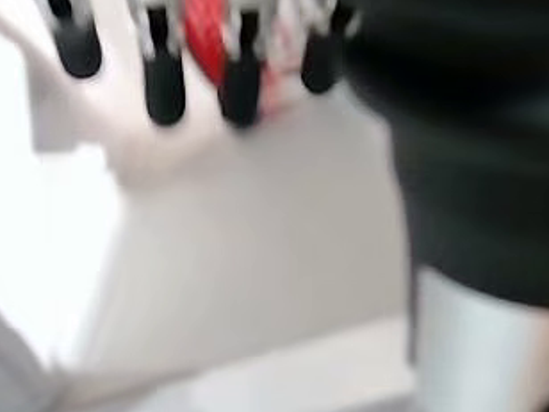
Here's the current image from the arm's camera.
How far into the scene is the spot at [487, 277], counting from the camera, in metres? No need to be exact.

That's 0.07m.

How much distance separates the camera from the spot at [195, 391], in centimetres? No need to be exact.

Somewhere near 12cm.

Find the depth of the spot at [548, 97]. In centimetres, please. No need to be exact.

About 5cm from the camera.

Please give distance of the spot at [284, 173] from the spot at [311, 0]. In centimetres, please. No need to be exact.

Somewhere around 6cm.

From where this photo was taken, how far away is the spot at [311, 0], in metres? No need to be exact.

Estimated at 0.19m.

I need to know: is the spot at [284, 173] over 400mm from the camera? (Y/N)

N.

